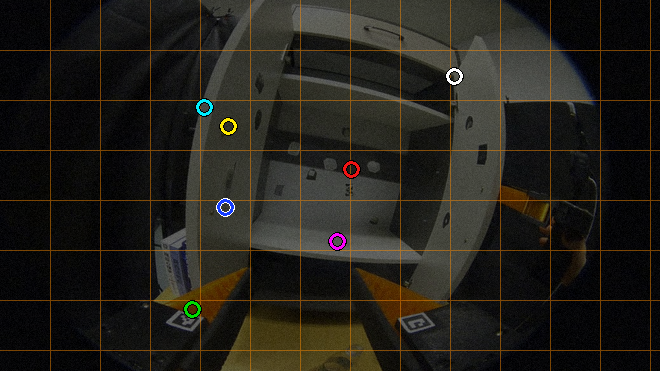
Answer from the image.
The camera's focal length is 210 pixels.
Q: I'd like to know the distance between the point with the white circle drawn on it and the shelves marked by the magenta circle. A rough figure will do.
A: roughly 631 millimeters
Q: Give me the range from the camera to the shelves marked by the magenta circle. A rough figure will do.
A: roughly 527 millimeters
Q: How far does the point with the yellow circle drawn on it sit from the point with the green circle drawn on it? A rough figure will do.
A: roughly 202 millimeters
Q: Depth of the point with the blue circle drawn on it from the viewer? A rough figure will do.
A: roughly 239 millimeters
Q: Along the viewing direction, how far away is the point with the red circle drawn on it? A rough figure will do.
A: roughly 703 millimeters
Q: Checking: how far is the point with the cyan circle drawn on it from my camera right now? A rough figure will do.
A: roughly 148 millimeters
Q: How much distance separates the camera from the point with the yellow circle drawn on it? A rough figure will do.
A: roughly 197 millimeters
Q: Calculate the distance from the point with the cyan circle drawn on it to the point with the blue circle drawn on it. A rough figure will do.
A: roughly 149 millimeters
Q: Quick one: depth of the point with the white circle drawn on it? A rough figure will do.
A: roughly 421 millimeters
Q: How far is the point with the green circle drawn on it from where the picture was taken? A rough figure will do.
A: roughly 67 millimeters
